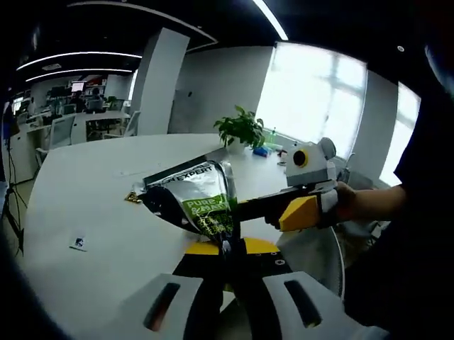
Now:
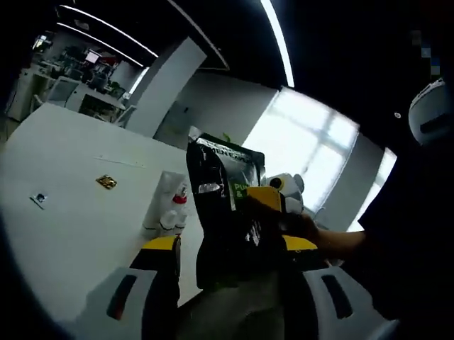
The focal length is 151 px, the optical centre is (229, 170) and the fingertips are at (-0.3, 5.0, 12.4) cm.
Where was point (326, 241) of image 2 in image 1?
[366, 202]
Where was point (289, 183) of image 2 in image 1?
[315, 155]
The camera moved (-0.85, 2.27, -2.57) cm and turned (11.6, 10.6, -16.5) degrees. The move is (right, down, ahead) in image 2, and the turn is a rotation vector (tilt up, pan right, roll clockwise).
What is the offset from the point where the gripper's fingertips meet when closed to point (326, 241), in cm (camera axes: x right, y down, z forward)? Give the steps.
Match in image 1: (366, 202)
Lens distortion: too large to triangulate
Estimated depth ≈ 23.2 cm
Right of the camera ≈ 19.5 cm
Down from the camera ≈ 14.3 cm
From the fingertips = (right, down, depth) − fingertips = (19.5, 14.3, 23.2) − (-0.3, 5.0, 12.4) = (19.8, 9.3, 10.8) cm
If I closed now, would that point be between the fingertips? no
